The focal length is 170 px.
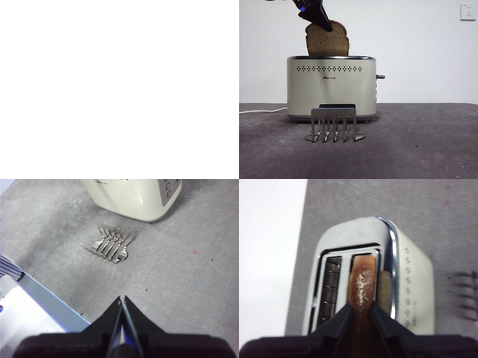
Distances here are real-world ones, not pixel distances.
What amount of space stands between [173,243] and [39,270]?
1.270 ft

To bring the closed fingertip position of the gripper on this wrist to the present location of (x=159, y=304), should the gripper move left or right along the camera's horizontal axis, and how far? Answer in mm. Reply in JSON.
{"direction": "right", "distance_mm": 75}

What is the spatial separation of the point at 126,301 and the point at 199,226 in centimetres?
34.4

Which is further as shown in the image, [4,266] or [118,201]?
[4,266]

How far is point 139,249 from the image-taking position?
41.9cm

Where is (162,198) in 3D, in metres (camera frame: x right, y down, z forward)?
(0.087, -0.152, 0.371)

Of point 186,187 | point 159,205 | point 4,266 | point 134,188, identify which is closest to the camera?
point 134,188

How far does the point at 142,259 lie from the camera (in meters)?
0.404

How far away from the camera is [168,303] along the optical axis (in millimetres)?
340

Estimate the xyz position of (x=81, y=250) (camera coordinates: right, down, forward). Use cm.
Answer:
(-11.7, -5.1, 48.2)

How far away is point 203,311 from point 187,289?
0.049 m

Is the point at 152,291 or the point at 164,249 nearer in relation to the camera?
the point at 152,291

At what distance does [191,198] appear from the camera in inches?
16.86

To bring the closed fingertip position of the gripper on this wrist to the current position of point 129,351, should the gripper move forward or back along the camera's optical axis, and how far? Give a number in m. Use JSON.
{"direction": "back", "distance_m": 0.050}

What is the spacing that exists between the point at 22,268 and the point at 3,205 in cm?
41.7

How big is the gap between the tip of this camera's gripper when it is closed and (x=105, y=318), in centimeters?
3.3

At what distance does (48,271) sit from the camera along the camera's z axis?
488mm

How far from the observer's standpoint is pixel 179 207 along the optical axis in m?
0.430

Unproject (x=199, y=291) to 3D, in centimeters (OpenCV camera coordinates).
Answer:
(15.1, 4.7, 33.0)

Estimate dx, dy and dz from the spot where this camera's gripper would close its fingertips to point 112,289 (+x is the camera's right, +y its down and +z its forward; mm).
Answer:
(-25, 22, 273)

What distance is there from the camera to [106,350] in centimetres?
6.9

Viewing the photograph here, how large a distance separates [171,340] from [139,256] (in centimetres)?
35.8

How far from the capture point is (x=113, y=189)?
1.244ft

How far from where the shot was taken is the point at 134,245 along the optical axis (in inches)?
16.85

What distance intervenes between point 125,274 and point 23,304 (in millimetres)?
298

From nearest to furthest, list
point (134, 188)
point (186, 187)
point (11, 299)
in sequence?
point (134, 188) → point (186, 187) → point (11, 299)

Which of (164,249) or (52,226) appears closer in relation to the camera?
(164,249)
